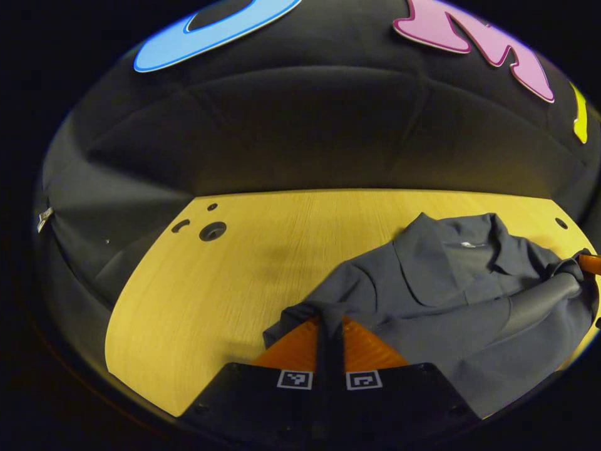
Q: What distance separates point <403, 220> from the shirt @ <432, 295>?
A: 15.5 cm
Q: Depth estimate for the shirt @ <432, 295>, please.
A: 17.1 cm
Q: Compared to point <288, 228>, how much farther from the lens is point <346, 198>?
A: 5.0 cm
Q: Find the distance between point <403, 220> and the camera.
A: 28.9 cm
